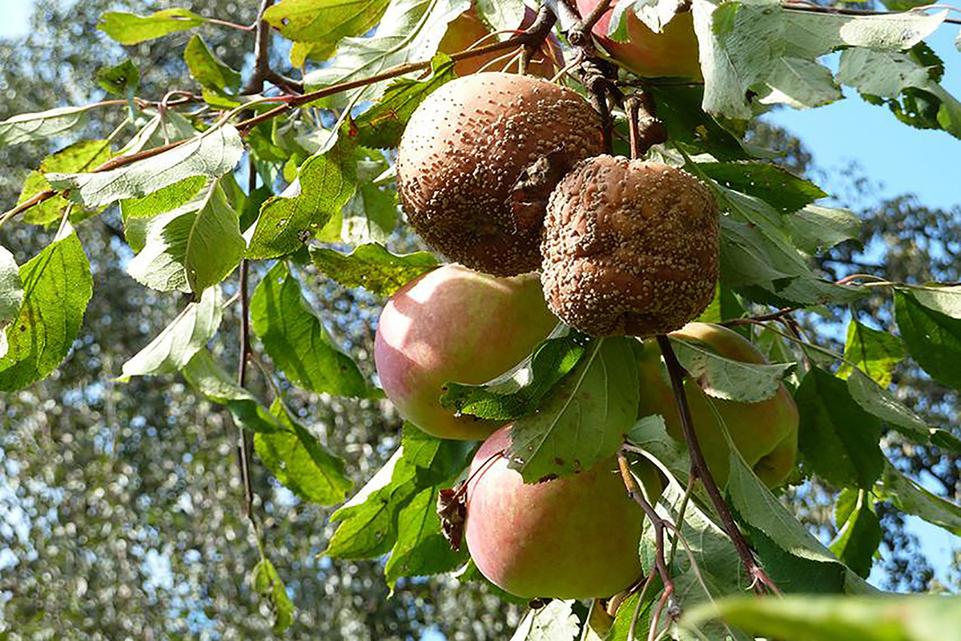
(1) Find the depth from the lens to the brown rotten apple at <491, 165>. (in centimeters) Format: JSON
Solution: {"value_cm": 57}
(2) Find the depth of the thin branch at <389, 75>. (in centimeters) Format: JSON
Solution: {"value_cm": 63}
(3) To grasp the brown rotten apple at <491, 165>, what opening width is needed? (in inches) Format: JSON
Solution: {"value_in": 3}
